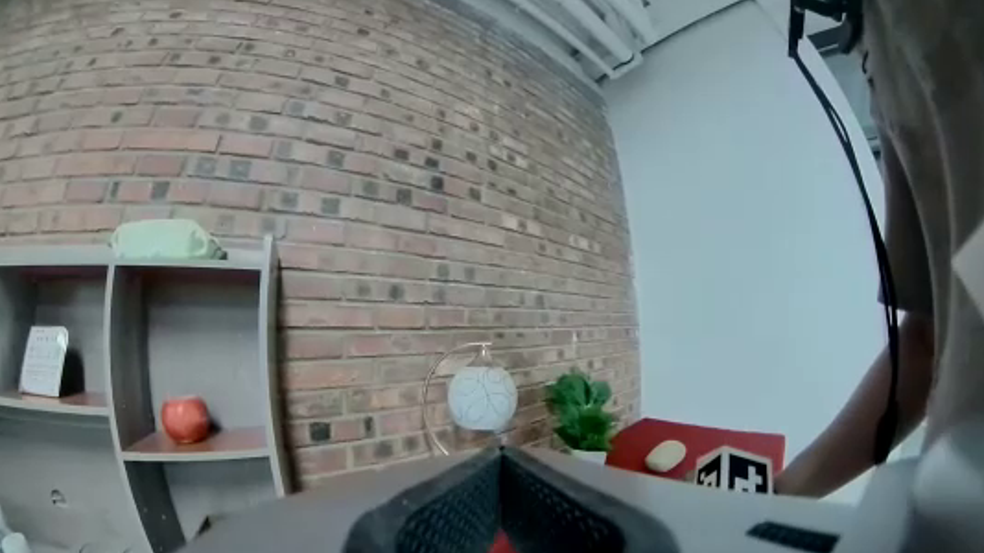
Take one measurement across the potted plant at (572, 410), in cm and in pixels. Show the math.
Physical size ≈ 16.3 cm
Edges: (551, 410), (609, 410)
Size in the image = 609 - 551 = 58 px
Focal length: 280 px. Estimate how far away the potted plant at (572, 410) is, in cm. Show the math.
Distance = focal length * physical size / size in the image = 280 * 16.3 / 58 = 78.7 cm
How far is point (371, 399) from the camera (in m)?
0.55
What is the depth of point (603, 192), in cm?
121.5
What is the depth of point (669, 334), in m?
1.17
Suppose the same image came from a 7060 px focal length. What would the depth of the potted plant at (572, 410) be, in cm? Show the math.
Distance = focal length * physical size / size in the image = 7060 * 16.3 / 58 = 1984.1 cm
